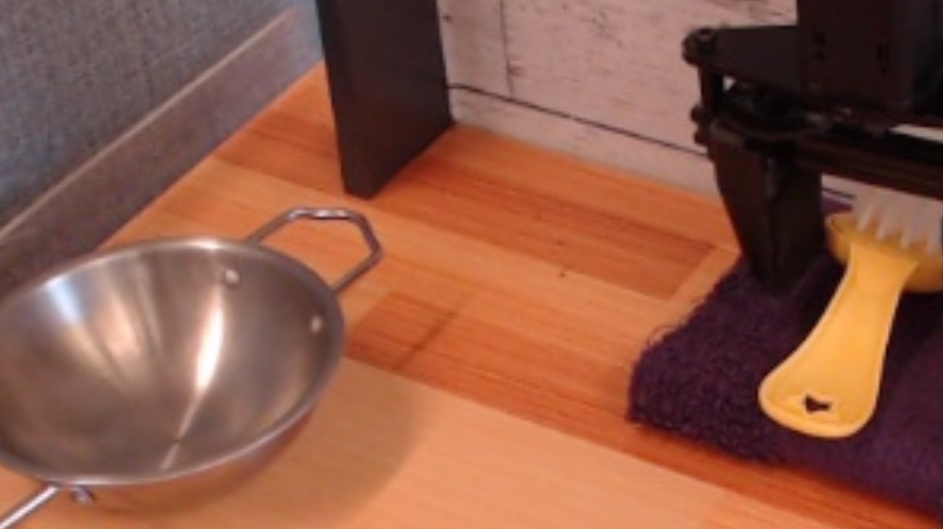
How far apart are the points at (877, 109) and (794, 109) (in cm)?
4.0
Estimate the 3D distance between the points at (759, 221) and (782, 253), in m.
0.015
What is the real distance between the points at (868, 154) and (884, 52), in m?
0.036
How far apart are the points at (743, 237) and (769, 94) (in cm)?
3.9
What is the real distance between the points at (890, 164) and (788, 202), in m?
0.038
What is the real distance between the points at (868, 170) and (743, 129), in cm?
3.2
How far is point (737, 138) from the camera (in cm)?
47.8
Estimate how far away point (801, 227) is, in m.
0.512
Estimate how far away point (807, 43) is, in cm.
45.0
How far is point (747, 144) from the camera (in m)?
0.478
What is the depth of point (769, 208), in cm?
49.2
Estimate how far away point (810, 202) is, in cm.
51.3
